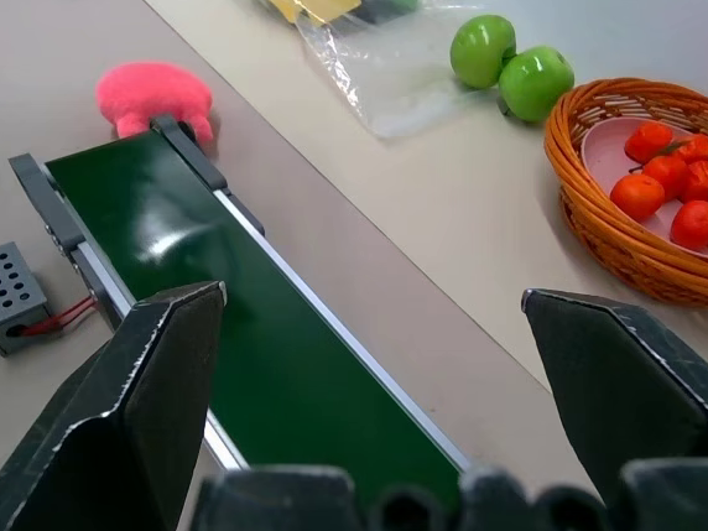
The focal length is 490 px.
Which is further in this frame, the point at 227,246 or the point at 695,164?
the point at 695,164

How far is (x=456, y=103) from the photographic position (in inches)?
20.08

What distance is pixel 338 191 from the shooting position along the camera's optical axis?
0.409 m

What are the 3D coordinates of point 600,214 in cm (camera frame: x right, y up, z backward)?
(16.9, 3.5, -33.8)

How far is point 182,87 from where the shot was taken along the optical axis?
0.387 m

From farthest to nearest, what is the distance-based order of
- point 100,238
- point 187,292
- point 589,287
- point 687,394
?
point 589,287, point 100,238, point 187,292, point 687,394

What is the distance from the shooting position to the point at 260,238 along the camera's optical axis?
293 millimetres

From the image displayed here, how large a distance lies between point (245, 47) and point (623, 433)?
1.726 ft

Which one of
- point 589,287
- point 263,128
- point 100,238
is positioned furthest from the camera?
point 263,128

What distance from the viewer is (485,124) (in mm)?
503

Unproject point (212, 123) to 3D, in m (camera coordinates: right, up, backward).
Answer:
(-0.126, 0.126, -0.432)

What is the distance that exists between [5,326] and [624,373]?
0.992 feet

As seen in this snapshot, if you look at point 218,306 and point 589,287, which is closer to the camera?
point 218,306

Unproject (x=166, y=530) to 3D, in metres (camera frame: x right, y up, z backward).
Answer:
(-0.026, -0.037, -0.066)

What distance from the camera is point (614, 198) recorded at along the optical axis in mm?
401

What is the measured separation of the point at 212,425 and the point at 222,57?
403 mm

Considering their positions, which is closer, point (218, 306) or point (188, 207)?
point (218, 306)

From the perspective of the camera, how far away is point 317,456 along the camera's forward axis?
210 mm

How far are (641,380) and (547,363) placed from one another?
0.028 m

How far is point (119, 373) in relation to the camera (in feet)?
0.201

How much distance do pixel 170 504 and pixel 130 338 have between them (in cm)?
2.4

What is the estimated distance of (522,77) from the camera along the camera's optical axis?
1.518 feet

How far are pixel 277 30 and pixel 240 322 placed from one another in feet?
1.336
